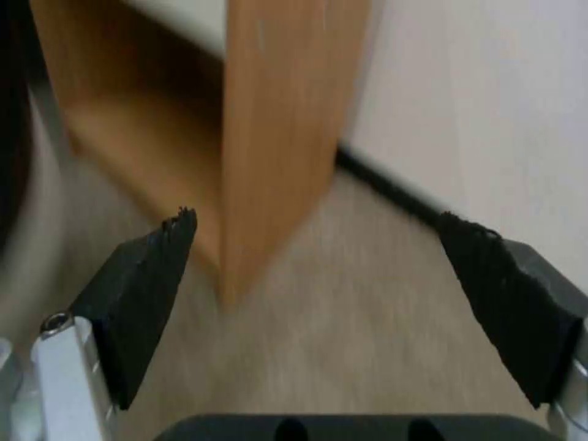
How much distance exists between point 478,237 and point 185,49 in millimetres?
693

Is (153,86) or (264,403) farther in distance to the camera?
(153,86)

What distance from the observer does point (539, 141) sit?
0.48 m

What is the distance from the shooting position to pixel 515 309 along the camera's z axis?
86 millimetres

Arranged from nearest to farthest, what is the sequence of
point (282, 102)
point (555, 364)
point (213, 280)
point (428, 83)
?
point (555, 364), point (282, 102), point (213, 280), point (428, 83)

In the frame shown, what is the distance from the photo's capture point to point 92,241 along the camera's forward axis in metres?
0.47

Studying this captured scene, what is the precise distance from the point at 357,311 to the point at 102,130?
20.48 inches

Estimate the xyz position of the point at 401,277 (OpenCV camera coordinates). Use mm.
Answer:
(206, 81, 573)

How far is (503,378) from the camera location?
1.571ft

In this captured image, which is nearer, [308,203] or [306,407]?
[306,407]

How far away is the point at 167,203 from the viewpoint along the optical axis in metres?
0.47

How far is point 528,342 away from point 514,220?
560 mm

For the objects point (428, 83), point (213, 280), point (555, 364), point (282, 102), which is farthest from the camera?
point (428, 83)

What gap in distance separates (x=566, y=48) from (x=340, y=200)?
405 millimetres

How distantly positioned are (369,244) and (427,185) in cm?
14.6

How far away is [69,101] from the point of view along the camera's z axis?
0.50 meters

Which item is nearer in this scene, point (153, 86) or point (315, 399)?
point (315, 399)

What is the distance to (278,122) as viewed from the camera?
1.155 ft

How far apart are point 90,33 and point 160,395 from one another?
0.45m

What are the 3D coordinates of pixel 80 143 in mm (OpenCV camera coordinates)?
(-385, -105, 530)

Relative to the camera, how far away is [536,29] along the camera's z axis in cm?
43.6

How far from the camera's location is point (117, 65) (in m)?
0.54

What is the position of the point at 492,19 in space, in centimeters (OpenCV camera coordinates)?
(30.7, -23.5, 45.8)
